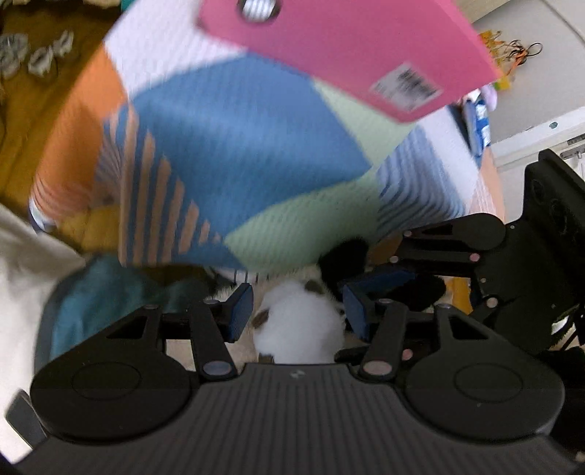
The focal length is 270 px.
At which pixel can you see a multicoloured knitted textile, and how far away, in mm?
(238, 157), 154 mm

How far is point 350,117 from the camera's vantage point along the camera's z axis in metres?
0.189

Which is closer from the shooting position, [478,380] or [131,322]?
[478,380]

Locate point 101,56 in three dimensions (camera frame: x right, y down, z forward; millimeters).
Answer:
(-112, -98, 104)

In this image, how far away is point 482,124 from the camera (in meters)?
0.319

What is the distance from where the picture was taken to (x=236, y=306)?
118mm

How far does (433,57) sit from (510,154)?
3.141 feet

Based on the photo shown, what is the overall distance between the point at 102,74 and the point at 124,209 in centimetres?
8.5

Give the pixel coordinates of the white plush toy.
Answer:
[298, 325]

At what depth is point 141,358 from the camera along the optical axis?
5.5 cm

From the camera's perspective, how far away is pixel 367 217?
225mm

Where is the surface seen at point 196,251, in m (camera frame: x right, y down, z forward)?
(-0.075, 0.020, 0.198)

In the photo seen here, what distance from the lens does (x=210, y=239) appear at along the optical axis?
0.633 ft

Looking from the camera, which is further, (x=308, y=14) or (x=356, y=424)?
(x=308, y=14)

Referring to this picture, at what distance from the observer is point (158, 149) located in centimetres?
13.7

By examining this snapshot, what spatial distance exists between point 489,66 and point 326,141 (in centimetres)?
14.4

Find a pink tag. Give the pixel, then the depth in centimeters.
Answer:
[347, 51], 15.6 centimeters

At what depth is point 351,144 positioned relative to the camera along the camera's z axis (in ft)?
0.606

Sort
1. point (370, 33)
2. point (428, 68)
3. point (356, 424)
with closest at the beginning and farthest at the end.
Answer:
point (356, 424) → point (370, 33) → point (428, 68)

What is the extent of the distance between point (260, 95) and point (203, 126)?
0.041m
